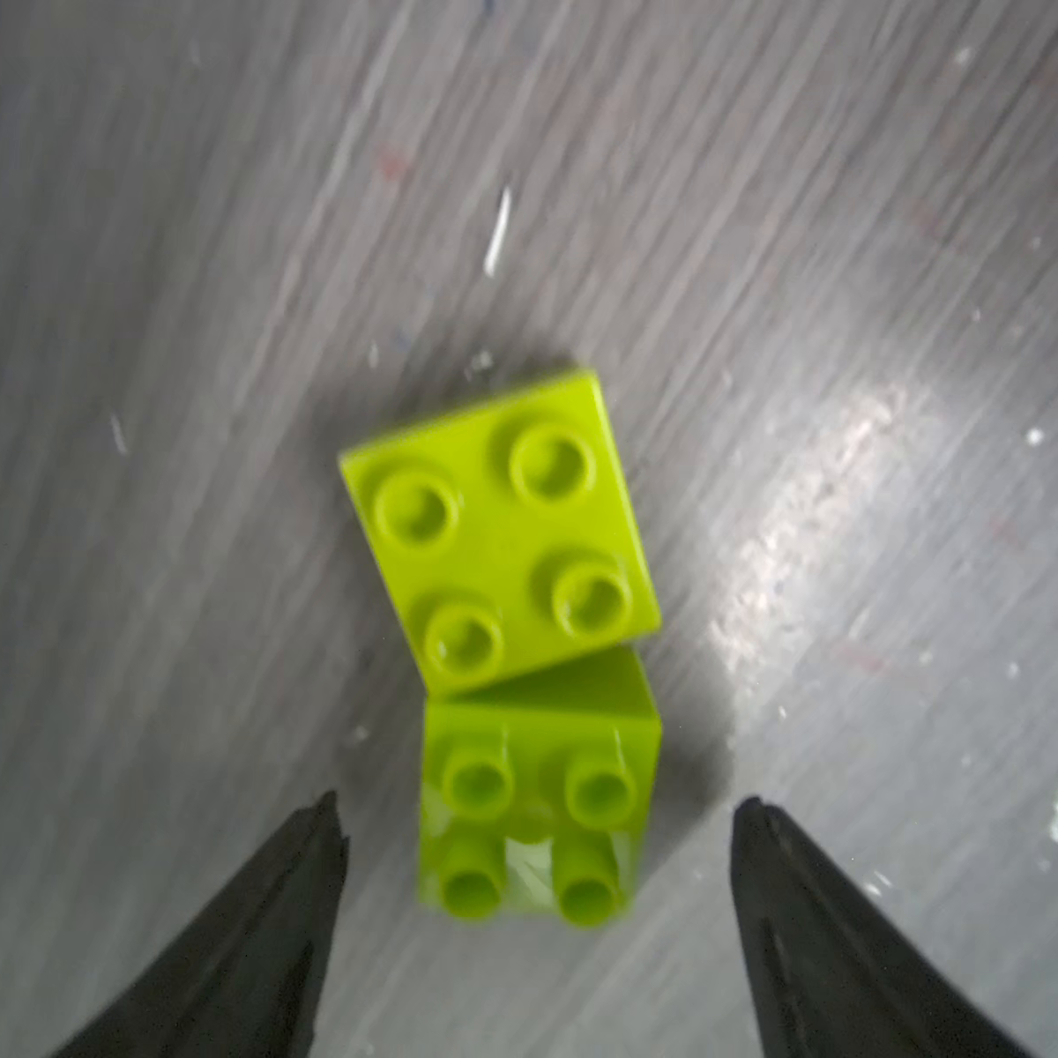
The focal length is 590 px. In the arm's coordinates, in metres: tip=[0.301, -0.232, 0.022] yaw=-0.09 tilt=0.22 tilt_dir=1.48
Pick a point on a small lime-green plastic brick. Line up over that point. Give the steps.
Small lime-green plastic brick: at (543, 714)
Where the gripper would land: (526, 844)
Gap right in the image ≈ 0.002 m
Gap up in the image ≈ 0.029 m
Image right, in the arm's axes = (cos(yaw), sin(yaw)) = (cos(-0.09), sin(-0.09)) = (0.996, -0.090)
Image up, in the arm's axes = (-sin(yaw), cos(yaw)) = (0.090, 0.996)
Move = gap right * image right + gap up * image up = 0.002 * (0.996, -0.090) + 0.029 * (0.090, 0.996) = (0.005, 0.029) m
Goal = tip + move = (0.301, -0.232) + (0.005, 0.029) = (0.306, -0.203) m
Distance to move = sqrt(0.005^2 + 0.029^2) = 0.029 m
Lined up already (within 0.02 m)? 0.029 >= 0.02, so no
